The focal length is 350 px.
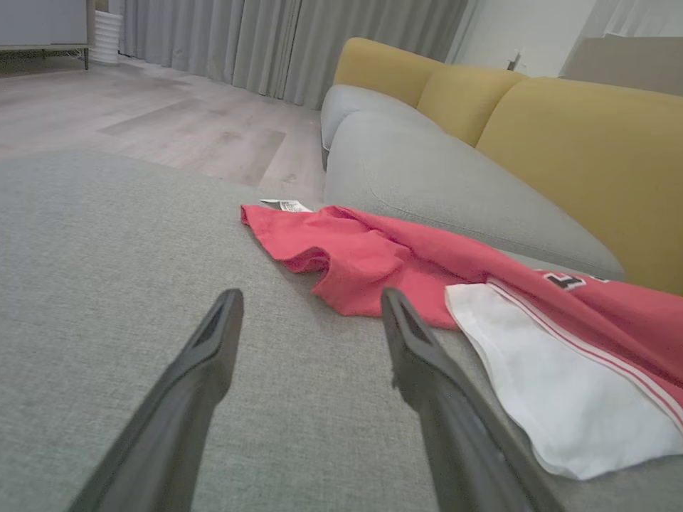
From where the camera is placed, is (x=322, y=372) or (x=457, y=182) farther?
(x=457, y=182)

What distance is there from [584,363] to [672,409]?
2.25 inches

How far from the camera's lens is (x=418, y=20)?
10.173ft

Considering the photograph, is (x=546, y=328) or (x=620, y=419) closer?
(x=620, y=419)

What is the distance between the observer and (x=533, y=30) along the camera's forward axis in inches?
77.82

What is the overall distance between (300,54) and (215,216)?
3.380m

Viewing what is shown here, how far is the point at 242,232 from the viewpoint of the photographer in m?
0.284

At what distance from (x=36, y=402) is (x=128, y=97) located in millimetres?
2325

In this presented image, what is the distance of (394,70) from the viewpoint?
255.2 cm

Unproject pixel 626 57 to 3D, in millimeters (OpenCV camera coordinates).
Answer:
(1050, -735, 1352)

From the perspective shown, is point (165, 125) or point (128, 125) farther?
point (165, 125)

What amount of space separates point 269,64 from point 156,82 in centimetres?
110.6

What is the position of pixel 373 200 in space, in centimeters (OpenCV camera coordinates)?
(5.6, -10.0, 64.0)

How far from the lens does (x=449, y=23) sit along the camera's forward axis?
10.231 ft

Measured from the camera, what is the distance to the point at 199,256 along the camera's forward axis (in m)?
0.238

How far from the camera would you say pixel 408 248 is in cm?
30.6

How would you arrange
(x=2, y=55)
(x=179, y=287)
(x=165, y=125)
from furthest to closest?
1. (x=2, y=55)
2. (x=165, y=125)
3. (x=179, y=287)

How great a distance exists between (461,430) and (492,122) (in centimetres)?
169.4

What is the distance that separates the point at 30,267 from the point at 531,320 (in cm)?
33.1

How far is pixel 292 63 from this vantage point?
125.80 inches

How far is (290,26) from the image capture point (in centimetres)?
305.8

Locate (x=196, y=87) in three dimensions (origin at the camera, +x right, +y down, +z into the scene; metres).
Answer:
(-1.149, -1.341, 2.701)

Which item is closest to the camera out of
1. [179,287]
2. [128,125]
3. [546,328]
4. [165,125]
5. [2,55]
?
[179,287]
